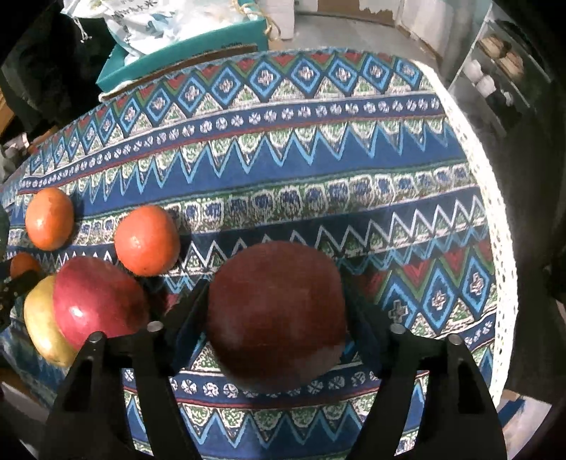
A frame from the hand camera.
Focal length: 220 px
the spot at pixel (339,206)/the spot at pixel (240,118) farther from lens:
The spot at pixel (240,118).
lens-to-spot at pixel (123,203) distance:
15.9 centimeters.
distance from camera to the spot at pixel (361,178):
14.4 centimeters.
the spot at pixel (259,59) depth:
16.2 centimeters.
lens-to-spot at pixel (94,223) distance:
15.7 centimeters.
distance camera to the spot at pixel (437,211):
12.3 centimeters.
